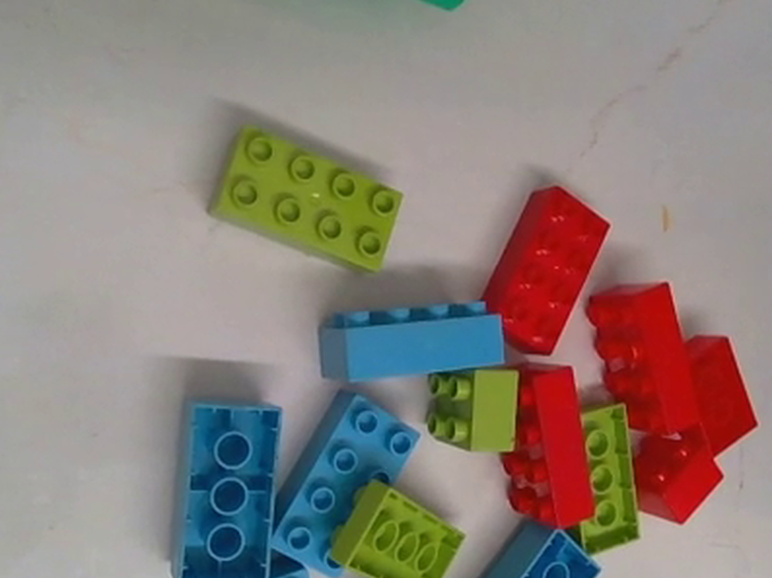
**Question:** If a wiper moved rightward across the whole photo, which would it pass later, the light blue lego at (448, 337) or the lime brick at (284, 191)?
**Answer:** The light blue lego

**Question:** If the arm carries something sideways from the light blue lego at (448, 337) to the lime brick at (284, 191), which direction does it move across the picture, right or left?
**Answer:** Left

